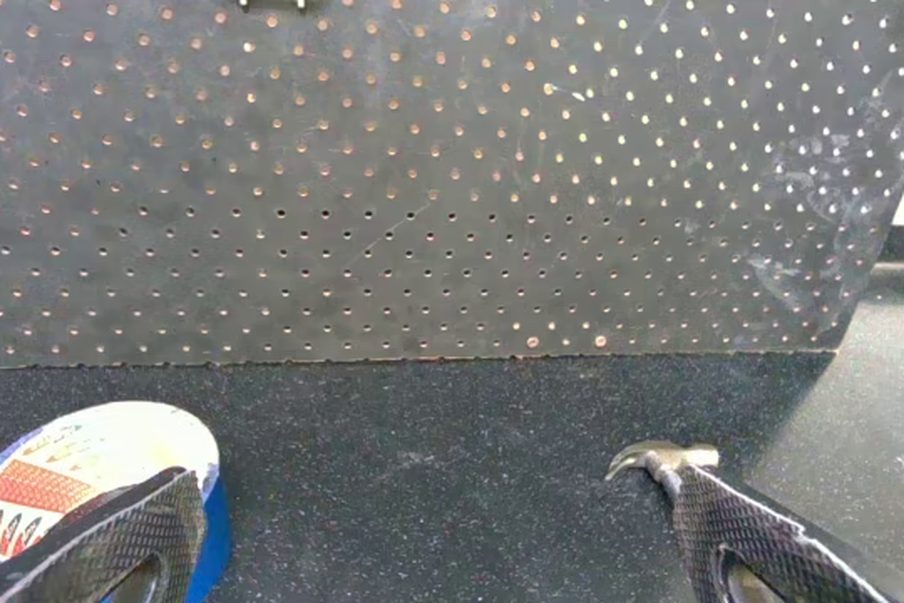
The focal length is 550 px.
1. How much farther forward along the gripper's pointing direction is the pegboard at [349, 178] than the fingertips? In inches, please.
Approx. 9.5 in
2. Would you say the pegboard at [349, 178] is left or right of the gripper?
Left
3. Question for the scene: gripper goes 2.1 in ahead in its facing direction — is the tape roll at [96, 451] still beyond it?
Yes
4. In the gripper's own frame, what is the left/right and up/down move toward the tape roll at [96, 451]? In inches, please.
6.4 in left; 4.2 in down
